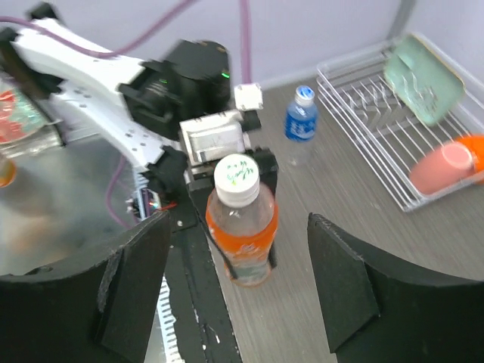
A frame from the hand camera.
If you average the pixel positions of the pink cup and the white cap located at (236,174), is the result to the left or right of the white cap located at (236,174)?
right
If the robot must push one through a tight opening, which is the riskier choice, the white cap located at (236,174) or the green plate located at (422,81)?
the green plate
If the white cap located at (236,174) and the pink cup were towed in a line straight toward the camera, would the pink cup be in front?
no
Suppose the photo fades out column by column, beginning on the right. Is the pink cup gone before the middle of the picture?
yes
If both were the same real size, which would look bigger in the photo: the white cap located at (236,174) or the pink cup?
the white cap
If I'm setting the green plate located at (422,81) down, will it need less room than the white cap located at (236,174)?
no
